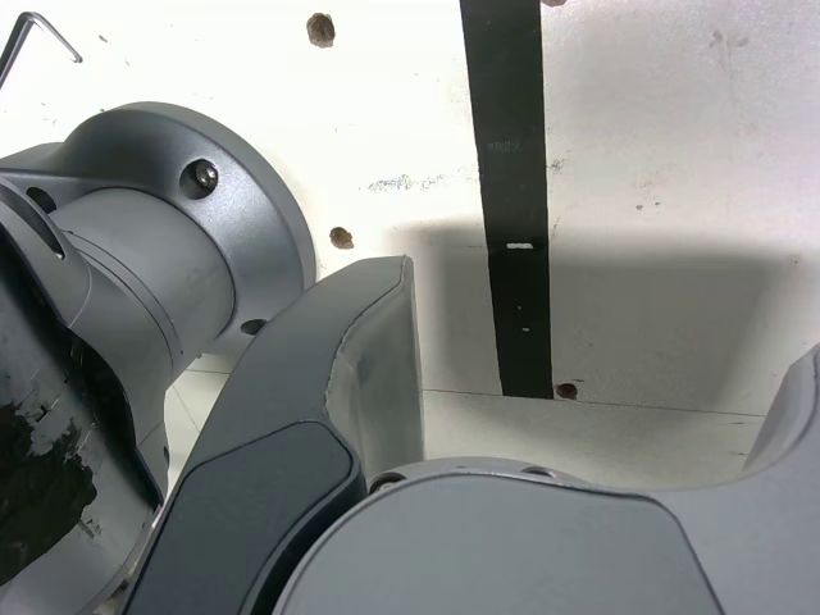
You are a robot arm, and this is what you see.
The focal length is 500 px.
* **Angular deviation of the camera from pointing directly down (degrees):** 39°
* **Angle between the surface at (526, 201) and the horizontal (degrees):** 0°
